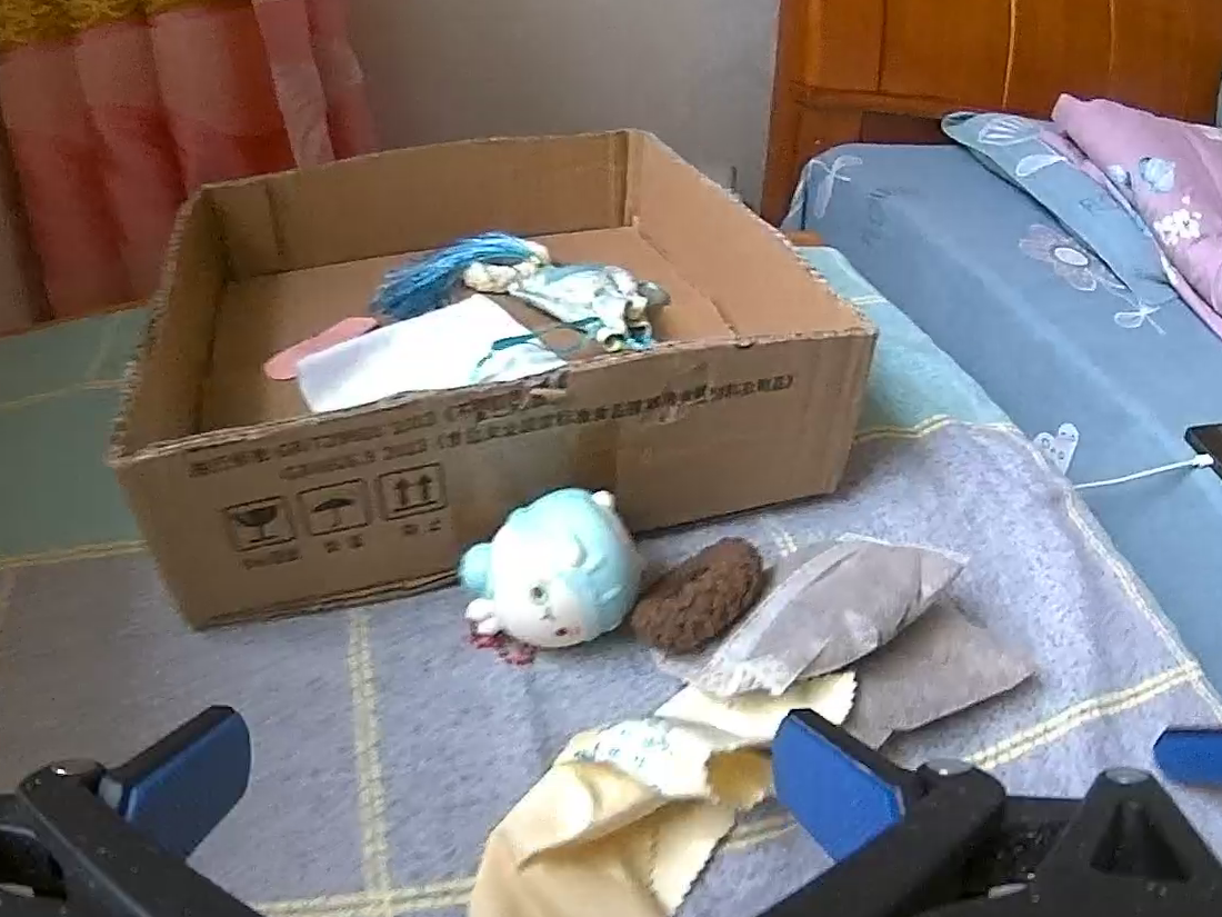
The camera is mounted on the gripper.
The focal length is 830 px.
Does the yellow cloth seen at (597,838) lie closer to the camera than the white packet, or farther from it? Closer
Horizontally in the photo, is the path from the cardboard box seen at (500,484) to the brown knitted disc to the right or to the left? Right
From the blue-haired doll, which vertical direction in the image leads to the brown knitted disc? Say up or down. Down
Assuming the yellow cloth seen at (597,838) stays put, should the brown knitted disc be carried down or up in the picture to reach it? Down
